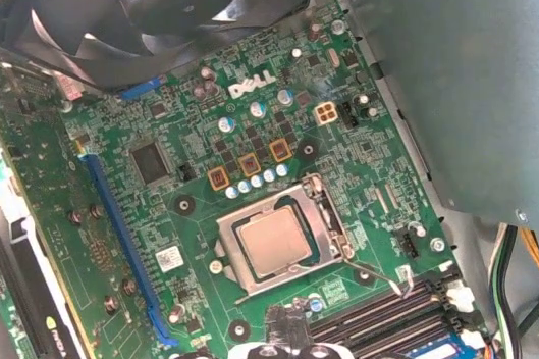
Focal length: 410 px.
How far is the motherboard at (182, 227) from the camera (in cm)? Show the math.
Physical size ≈ 18.7 cm
Endpoints: (45, 249), (423, 190)
Size in pixels = √((423 − 45)² + (249 − 190)²) = 383 px
Depth = focal length × physical size / size in pixels = 410 × 18.7 / 383 = 20.0 cm
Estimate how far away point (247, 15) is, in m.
0.17
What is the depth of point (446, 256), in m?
0.22
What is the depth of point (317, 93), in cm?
22.5
